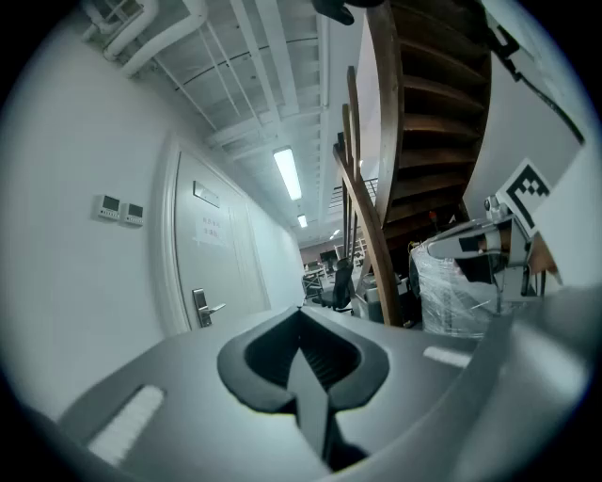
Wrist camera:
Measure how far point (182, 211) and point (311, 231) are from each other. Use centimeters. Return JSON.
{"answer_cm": 372.1}
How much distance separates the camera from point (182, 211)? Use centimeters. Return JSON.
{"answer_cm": 63.3}
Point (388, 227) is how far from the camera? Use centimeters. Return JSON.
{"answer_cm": 132.8}
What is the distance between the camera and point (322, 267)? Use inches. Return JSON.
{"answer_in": 160.4}
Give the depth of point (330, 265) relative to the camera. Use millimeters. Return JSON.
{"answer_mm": 4021}
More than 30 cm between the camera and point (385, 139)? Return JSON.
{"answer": true}
